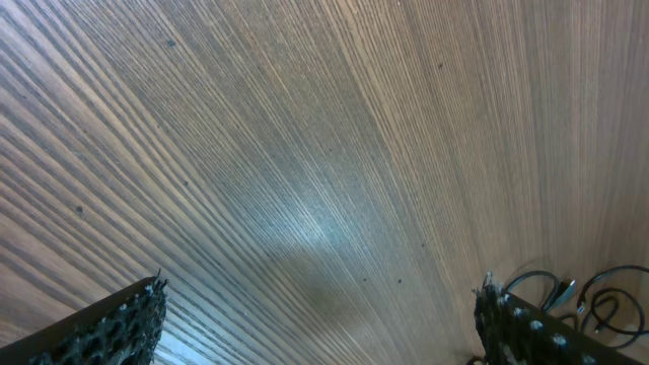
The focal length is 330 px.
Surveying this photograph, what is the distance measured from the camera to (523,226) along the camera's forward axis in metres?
0.394

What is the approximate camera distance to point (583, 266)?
1.696ft

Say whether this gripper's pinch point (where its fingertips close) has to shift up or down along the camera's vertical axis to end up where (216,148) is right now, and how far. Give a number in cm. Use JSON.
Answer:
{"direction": "up", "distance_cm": 5.6}

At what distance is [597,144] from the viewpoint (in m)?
0.392

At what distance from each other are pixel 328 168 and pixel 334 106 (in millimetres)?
46

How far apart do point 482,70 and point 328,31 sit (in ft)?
0.472

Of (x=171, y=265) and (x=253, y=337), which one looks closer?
(x=171, y=265)

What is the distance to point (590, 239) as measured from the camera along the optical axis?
489 millimetres

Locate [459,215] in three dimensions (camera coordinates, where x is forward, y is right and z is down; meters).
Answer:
(0.336, 0.137, 0.033)

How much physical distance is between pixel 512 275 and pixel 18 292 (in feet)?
1.622

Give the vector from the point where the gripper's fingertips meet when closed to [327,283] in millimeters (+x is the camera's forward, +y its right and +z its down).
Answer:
(201, 2, 56)

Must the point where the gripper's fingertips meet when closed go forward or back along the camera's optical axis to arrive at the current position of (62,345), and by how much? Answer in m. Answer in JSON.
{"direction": "back", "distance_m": 0.036}

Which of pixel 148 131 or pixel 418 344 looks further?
pixel 418 344

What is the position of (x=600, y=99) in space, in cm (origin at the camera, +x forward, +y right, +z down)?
(35.8, 30.3, -9.2)

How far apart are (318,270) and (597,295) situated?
0.602 metres

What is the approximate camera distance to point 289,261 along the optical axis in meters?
0.268

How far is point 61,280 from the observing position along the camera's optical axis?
20.1 centimetres

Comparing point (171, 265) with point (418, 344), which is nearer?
point (171, 265)

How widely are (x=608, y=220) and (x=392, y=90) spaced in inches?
18.25

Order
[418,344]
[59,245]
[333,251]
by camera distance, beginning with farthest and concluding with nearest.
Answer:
[418,344]
[333,251]
[59,245]

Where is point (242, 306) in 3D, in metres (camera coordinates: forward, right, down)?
(0.268, -0.068, 0.100)

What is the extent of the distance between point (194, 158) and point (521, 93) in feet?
0.949

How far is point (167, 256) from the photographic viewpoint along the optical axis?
0.223m

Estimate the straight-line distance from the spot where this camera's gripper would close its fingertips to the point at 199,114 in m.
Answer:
0.146

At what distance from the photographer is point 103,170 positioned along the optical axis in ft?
0.613

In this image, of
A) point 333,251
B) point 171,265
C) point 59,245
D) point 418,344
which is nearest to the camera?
point 59,245

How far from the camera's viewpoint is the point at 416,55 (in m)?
0.241
